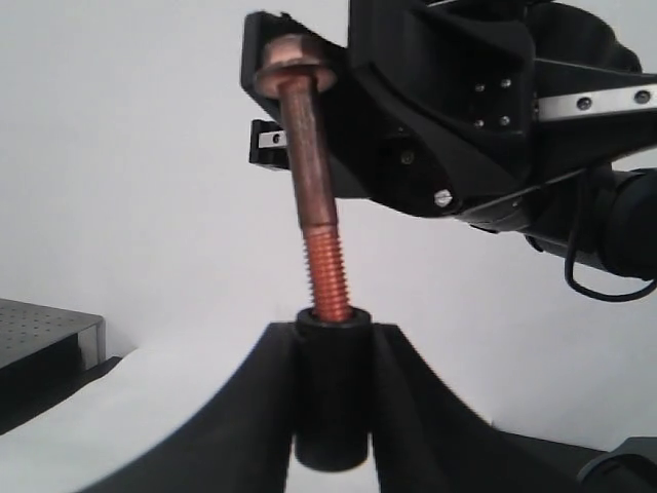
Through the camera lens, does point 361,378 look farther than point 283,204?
No

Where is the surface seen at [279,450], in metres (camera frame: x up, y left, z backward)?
(-0.040, 0.009, -0.091)

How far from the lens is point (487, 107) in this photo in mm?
163

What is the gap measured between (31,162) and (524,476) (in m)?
0.90

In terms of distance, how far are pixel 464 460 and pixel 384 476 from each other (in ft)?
0.13

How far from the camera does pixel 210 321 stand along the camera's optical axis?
30.52 inches

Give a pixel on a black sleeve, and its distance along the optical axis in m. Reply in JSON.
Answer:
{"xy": [331, 412], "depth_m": 0.105}

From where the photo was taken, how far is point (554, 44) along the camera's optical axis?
0.19 m

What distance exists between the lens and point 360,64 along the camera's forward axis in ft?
0.40

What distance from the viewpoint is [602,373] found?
0.64 meters

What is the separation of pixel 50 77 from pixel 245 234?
38.2 cm

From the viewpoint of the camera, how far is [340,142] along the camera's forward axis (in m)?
0.17

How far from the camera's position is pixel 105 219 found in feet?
2.59

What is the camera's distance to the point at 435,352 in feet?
2.27

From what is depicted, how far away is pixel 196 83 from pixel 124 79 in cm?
11.5

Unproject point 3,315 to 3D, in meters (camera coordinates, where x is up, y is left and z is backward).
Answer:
(-0.144, 0.513, -0.807)

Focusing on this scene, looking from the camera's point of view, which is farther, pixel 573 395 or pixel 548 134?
pixel 573 395

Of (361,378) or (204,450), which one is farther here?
(361,378)
